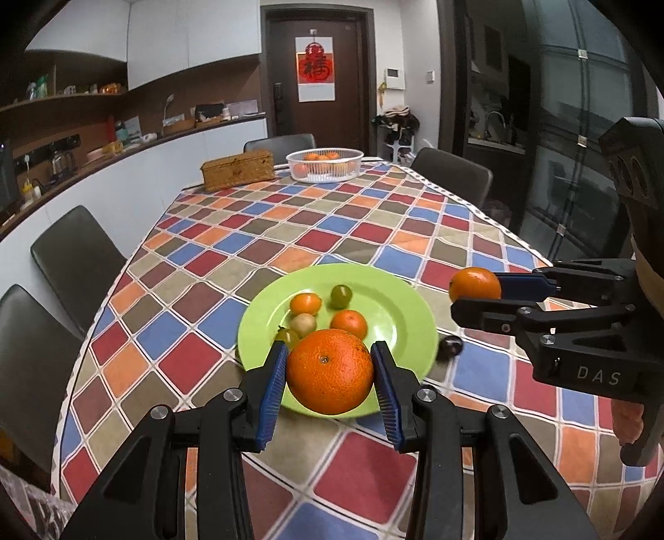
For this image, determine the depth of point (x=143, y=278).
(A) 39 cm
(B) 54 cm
A
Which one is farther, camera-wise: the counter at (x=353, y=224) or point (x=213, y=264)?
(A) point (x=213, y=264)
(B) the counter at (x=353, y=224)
B
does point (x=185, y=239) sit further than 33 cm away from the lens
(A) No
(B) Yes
B
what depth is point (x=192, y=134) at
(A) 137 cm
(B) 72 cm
A
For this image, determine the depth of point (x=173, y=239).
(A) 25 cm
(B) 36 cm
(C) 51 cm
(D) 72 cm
C
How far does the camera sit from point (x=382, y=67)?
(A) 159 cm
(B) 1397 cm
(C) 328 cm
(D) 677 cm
A
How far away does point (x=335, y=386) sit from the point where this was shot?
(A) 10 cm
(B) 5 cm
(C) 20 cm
A
